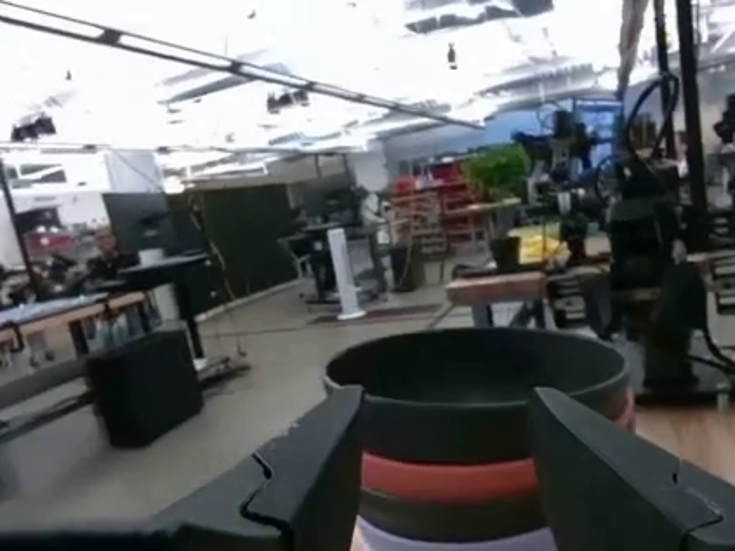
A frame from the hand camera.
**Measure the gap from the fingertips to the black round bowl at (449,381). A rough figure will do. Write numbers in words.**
Twenty-three centimetres.

